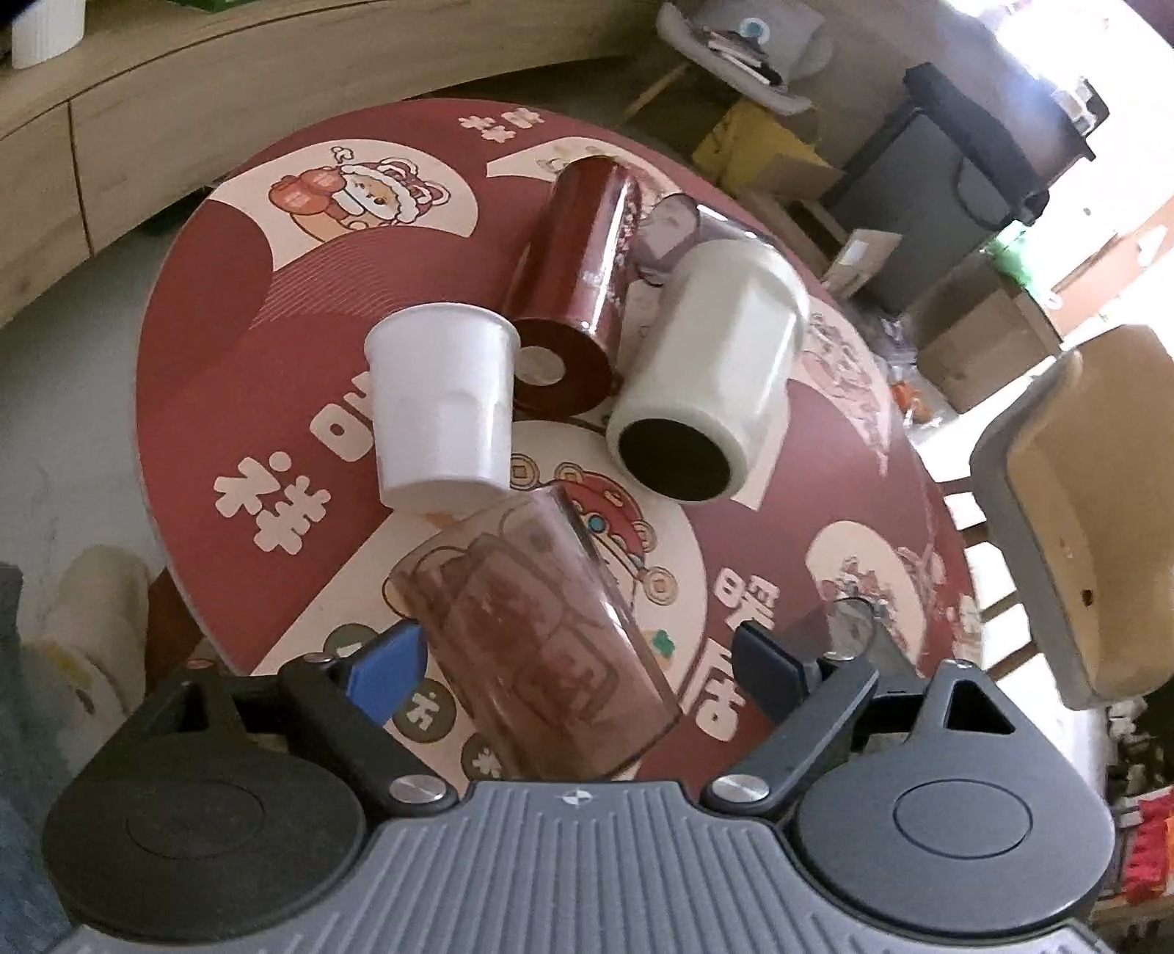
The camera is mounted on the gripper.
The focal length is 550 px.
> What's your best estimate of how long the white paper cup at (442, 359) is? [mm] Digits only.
77
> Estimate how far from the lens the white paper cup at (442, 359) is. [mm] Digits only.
182
